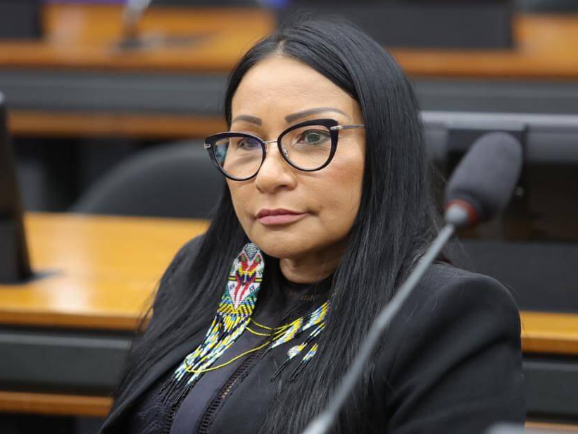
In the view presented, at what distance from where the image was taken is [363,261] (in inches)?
95.9

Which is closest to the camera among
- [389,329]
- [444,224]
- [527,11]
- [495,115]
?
[389,329]

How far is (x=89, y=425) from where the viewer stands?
3.94 m

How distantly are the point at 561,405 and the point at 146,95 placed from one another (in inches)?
174

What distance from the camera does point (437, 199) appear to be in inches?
135

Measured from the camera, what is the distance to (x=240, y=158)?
8.48 ft

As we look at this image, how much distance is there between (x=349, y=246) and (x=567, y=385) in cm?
79

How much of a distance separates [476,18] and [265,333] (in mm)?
4617

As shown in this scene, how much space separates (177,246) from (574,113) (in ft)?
8.15

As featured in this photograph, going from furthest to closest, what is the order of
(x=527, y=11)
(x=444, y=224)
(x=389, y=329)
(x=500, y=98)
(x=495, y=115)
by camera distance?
(x=527, y=11)
(x=500, y=98)
(x=495, y=115)
(x=444, y=224)
(x=389, y=329)

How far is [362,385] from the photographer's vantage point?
7.51 ft

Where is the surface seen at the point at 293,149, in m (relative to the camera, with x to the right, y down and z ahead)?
(0.01, -0.08, 2.47)

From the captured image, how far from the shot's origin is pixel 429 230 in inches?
101

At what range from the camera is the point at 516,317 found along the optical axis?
2311 millimetres

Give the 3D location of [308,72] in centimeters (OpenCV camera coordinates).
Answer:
(2, -18, 247)

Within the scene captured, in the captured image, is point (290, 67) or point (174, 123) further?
point (174, 123)

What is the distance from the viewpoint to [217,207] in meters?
2.96

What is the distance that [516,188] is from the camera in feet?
11.1

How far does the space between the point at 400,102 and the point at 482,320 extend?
361 mm

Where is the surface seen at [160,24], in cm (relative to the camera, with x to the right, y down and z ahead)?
(-59, -88, 928)

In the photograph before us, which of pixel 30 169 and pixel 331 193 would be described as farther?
pixel 30 169

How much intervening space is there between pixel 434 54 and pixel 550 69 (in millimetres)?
516

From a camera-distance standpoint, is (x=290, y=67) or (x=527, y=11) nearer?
(x=290, y=67)
